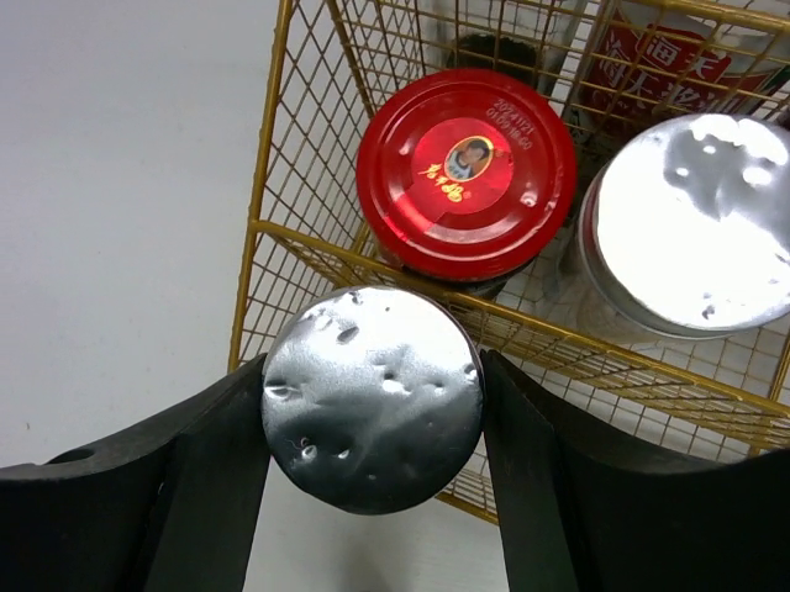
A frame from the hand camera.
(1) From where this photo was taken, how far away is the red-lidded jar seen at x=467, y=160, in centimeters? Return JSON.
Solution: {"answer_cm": 14.4}
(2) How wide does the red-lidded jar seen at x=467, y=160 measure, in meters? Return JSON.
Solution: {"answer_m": 0.064}
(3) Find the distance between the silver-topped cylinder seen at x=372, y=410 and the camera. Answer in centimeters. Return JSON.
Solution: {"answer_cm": 11.5}
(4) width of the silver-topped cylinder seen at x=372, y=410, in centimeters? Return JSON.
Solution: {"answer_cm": 5.3}
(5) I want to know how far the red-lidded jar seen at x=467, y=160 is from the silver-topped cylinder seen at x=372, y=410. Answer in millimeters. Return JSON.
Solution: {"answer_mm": 77}
